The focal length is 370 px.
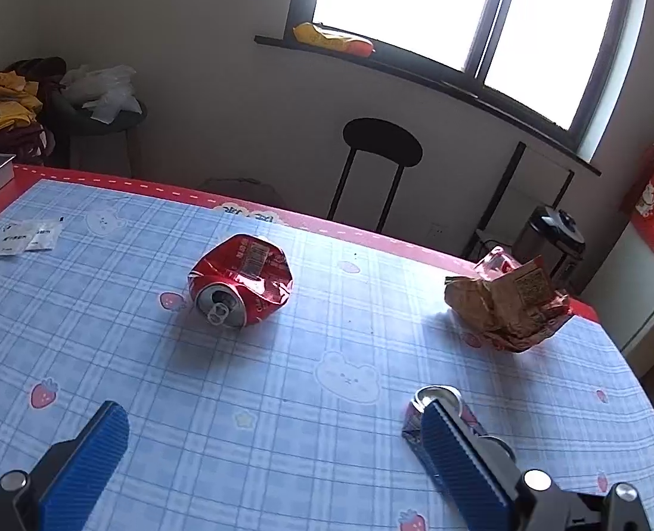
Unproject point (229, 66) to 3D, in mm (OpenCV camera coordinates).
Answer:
(-280, -629, 997)

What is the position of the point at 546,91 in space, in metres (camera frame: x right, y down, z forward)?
(0.998, -0.790, 1.289)

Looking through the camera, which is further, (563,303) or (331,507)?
(563,303)

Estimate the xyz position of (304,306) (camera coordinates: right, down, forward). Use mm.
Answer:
(-23, 43, 391)

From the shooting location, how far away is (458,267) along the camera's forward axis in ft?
1.819

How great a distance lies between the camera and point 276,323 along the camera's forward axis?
0.360 metres

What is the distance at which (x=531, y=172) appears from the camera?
1.354m

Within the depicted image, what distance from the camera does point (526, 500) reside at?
60 millimetres

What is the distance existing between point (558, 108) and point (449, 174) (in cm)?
73.5

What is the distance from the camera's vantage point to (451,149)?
4.169 feet

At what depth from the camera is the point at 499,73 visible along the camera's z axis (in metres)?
1.228

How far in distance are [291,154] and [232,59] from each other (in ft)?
1.258

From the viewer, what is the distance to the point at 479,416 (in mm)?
338

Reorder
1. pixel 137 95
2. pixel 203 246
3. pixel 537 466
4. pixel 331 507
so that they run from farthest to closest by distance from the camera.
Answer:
pixel 137 95 > pixel 203 246 > pixel 537 466 > pixel 331 507

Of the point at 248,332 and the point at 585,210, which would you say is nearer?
the point at 248,332

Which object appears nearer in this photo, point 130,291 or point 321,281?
point 130,291

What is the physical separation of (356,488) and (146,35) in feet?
4.060

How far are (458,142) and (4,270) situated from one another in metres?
1.365

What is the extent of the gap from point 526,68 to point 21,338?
1748mm

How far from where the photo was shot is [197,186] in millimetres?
1205

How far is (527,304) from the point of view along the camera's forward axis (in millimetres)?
359

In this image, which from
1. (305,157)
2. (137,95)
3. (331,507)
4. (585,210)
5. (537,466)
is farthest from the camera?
(585,210)

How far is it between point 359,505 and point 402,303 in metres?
0.255
